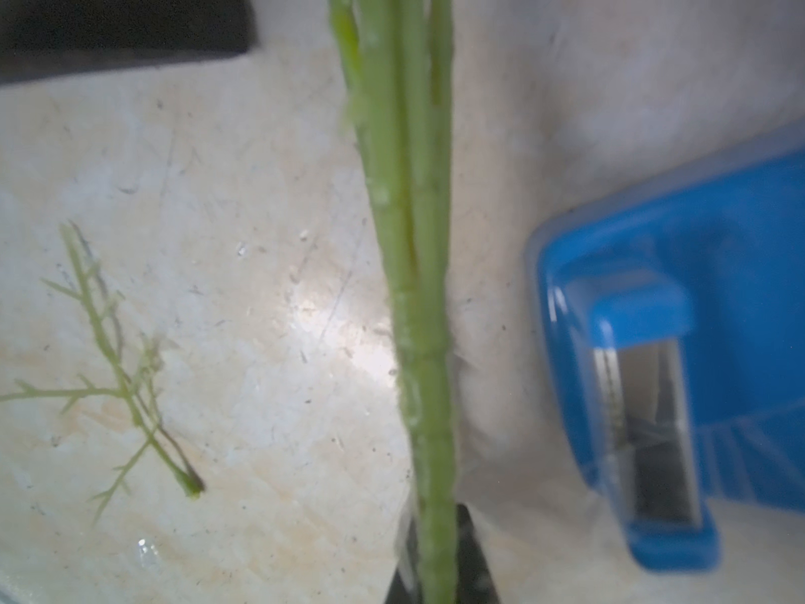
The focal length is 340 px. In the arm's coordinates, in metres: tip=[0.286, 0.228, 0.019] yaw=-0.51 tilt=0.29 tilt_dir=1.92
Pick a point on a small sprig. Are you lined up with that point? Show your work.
Small sprig: pixel (135, 391)
Going straight down, the gripper lands at: (451, 485)
Offset right in the picture ≈ -0.118 m
Offset up in the picture ≈ 0.015 m
Picture right, in the arm's axes = (cos(yaw), sin(yaw)) = (cos(-0.51), sin(-0.51)) = (0.873, -0.488)
Picture up, in the arm's axes = (-sin(yaw), cos(yaw)) = (0.488, 0.873)
Move = offset right × picture right + offset up × picture up = -0.118 × (0.873, -0.488) + 0.015 × (0.488, 0.873) = (-0.096, 0.071) m
Target = tip + move = (0.286, 0.228) + (-0.096, 0.071) = (0.190, 0.299) m
Distance to move = √((-0.096)² + 0.071²) = 0.119 m
Lined up (within 0.02 m)? 0.119 ≥ 0.02, so no
